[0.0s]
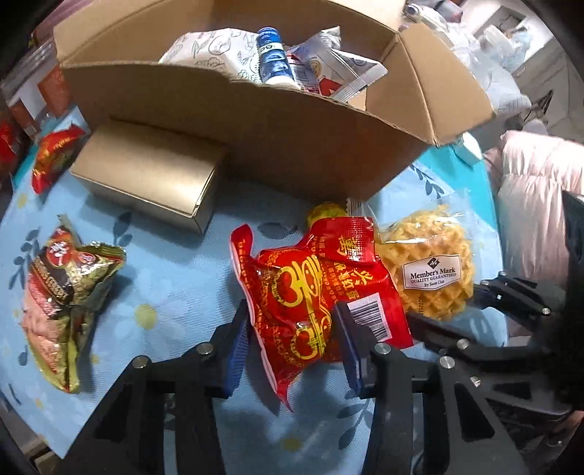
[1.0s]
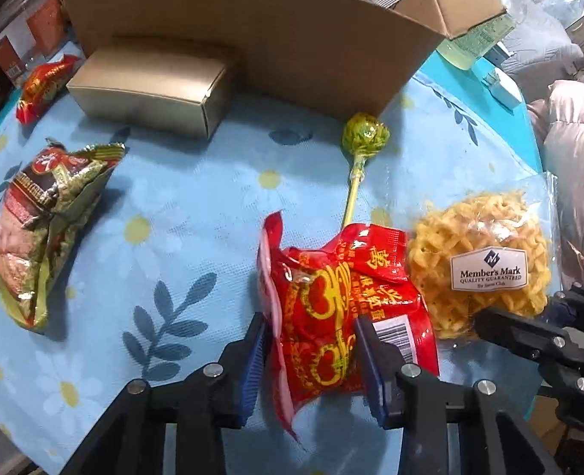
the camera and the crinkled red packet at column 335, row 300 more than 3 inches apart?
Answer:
Yes.
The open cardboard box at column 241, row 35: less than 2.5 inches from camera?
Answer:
No.
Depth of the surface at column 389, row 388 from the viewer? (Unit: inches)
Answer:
About 2.6 inches.
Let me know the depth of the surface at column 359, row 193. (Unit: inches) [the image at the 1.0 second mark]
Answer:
About 5.8 inches.
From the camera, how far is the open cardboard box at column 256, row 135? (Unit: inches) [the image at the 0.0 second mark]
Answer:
About 3.8 inches.
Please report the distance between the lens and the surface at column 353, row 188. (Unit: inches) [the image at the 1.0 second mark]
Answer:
About 5.6 inches.
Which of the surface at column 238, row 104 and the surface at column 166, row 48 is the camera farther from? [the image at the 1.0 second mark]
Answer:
The surface at column 238, row 104.
